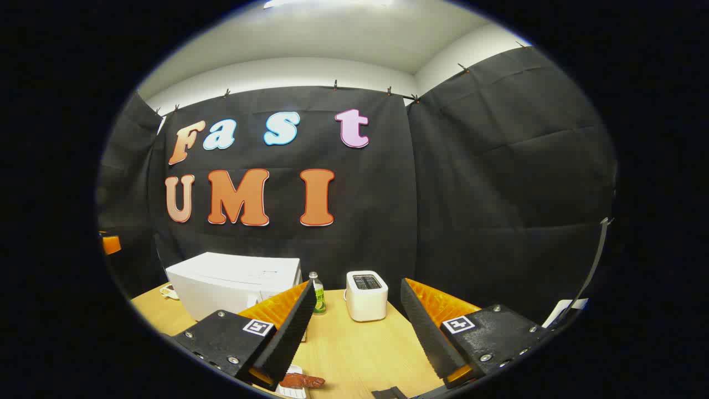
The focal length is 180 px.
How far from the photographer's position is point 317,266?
84.7 cm

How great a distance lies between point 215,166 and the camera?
27.66 inches

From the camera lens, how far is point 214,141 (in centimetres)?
70.2

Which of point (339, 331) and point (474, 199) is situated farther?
point (474, 199)

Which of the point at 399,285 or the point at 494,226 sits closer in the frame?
the point at 494,226

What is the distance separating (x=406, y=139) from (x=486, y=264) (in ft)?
3.056

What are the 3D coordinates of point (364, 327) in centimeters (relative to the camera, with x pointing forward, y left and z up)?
(45.5, -2.4, -47.8)

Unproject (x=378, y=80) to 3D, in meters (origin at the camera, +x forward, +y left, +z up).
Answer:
(1.372, -0.214, 1.426)

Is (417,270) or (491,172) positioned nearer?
(491,172)

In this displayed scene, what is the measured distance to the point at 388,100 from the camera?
1.033 meters

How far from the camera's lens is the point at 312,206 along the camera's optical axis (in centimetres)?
85.9

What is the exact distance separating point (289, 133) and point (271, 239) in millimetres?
639

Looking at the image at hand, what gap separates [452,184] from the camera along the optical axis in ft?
2.720

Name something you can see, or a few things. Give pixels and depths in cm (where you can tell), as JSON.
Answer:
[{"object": "white plate", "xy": [292, 390]}, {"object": "small bottle", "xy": [318, 292]}, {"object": "toaster", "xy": [365, 295], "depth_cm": 50.3}, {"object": "oven", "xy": [232, 282], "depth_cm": 33.2}]

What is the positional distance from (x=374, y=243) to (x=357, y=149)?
598mm

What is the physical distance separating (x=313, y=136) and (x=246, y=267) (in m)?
0.784

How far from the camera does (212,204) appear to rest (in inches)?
27.41

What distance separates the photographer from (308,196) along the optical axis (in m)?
0.853
